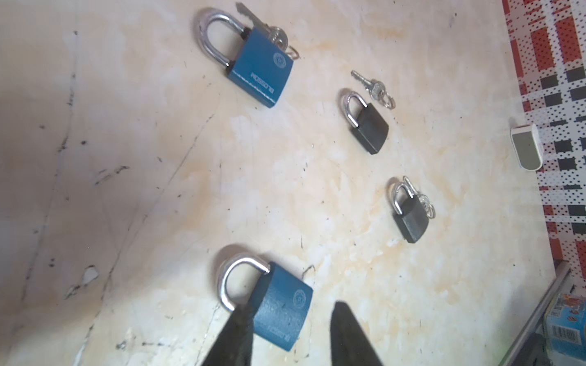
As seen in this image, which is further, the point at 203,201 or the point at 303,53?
the point at 303,53

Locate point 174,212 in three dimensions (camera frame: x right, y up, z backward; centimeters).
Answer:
(-6.5, -1.5, -15.3)

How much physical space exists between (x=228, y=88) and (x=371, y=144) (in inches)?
4.89

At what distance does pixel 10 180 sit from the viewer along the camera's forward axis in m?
0.118

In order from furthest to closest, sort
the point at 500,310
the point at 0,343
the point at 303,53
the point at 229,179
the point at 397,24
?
the point at 500,310 > the point at 397,24 > the point at 303,53 > the point at 229,179 > the point at 0,343

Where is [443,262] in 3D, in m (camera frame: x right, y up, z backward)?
(0.156, -0.076, -0.295)

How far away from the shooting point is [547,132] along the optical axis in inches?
19.77

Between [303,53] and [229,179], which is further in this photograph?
[303,53]

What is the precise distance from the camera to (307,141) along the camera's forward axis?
20.7 centimetres

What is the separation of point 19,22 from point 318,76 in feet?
0.572

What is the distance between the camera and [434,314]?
0.279m

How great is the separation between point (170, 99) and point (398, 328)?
0.810 feet

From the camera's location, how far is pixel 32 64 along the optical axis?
122 millimetres

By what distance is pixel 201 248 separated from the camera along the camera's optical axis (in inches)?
6.32

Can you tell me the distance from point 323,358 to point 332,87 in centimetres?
19.0

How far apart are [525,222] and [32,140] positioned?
563 millimetres

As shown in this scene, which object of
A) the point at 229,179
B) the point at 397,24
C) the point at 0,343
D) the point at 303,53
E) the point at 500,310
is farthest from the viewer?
the point at 500,310

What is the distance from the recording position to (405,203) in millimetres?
263

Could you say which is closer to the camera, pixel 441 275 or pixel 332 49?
pixel 332 49

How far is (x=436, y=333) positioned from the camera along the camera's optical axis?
279 mm

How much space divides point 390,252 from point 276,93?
6.49 inches

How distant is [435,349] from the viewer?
0.911 feet

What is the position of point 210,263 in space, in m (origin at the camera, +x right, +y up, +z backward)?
(-0.047, -0.043, -0.163)
